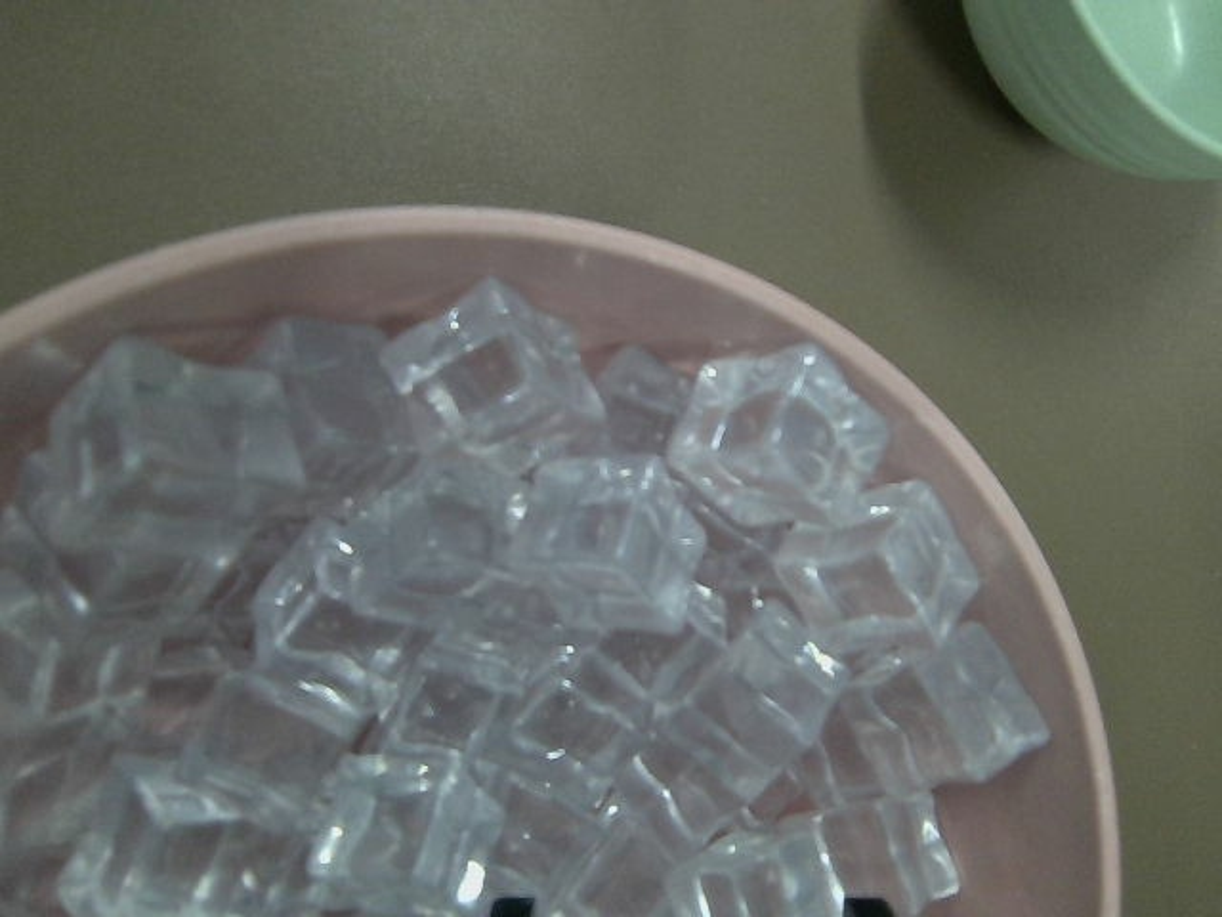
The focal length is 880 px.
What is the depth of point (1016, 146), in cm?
26.1
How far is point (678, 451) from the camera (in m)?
0.141
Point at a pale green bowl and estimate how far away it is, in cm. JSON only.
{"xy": [1117, 77], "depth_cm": 19.7}
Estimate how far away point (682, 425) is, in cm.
14.1
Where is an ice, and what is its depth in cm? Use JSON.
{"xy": [774, 438], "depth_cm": 13.3}
